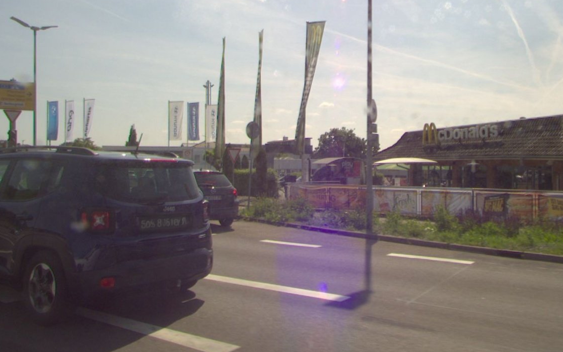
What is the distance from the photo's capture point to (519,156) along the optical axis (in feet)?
66.3

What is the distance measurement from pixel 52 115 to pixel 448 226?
4651cm

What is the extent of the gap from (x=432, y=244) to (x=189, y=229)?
606 cm

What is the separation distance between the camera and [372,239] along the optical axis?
1076cm

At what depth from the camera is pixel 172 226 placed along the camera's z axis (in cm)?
483

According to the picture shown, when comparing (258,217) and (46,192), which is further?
(258,217)

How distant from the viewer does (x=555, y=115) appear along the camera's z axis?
20.4 m

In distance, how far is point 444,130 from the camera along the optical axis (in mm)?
28113

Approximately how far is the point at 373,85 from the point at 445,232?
13.2ft

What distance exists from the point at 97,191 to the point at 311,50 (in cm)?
2208

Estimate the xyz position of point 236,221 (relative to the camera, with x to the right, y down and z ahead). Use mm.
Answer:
(-1127, 1102, 12872)

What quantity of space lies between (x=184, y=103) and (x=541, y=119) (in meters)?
34.5

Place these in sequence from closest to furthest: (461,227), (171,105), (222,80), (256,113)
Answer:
(461,227) < (256,113) < (222,80) < (171,105)

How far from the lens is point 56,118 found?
162 feet

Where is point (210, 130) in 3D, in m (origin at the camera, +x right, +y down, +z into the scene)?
(-6.96, -4.40, 49.66)

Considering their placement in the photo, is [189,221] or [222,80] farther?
[222,80]

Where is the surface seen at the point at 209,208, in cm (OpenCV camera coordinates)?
(-73, 31, 513)

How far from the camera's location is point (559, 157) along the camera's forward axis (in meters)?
18.2

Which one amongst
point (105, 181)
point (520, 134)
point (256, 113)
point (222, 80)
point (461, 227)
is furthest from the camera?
point (222, 80)

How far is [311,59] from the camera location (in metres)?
25.3

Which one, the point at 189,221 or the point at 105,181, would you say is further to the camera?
the point at 189,221

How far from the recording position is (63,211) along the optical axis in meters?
4.71

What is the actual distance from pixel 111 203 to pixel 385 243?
6861 millimetres
